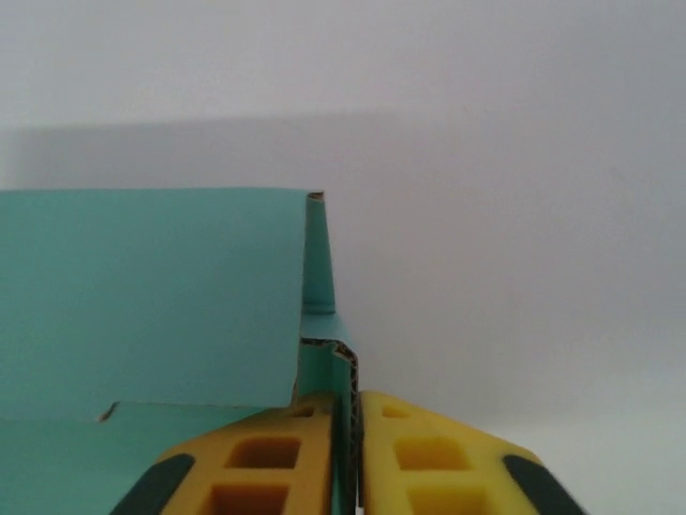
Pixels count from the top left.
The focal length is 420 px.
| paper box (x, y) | (150, 291) |
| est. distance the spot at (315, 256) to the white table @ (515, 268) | 6.1 centimetres |
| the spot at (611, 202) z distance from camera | 13.2 centimetres |
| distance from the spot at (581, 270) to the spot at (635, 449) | 5.5 centimetres |
